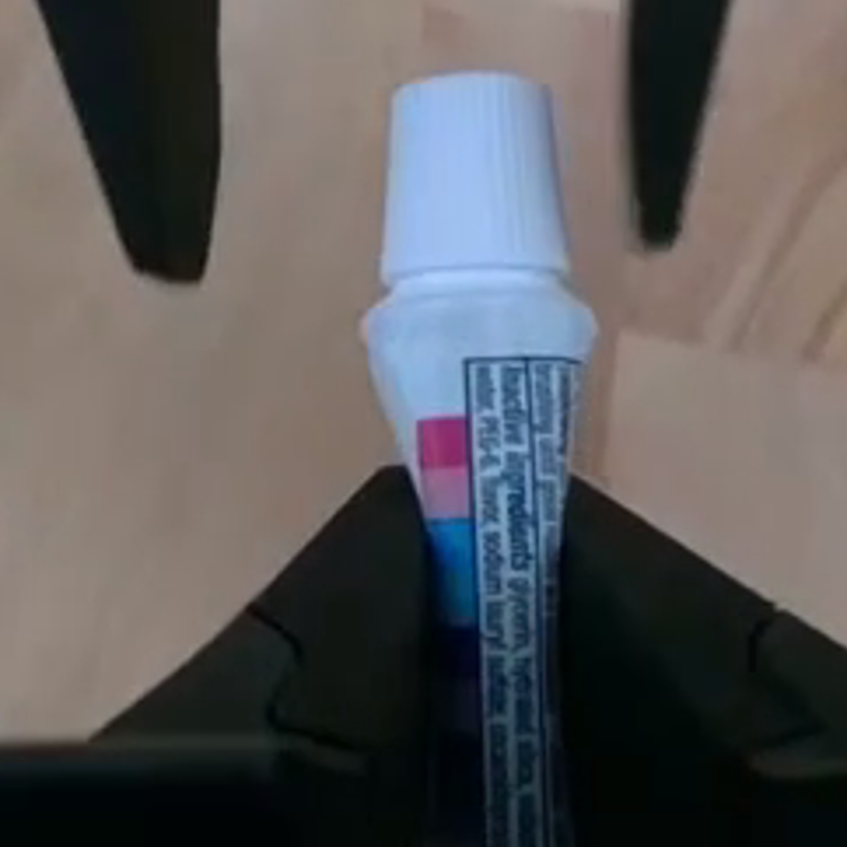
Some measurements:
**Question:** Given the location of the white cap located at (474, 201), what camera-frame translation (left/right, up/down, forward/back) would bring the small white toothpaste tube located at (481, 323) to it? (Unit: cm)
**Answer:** left 0.0 centimetres, up 1.1 centimetres, forward 0.5 centimetres

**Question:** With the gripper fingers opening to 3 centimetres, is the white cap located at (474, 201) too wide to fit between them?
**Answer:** no

